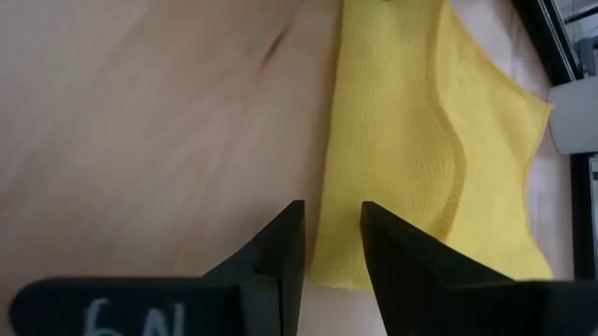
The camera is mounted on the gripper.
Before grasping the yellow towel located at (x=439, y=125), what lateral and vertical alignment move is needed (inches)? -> 2.8 inches to the right / 0.7 inches up
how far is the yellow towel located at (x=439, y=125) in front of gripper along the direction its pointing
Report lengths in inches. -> 3.1 inches
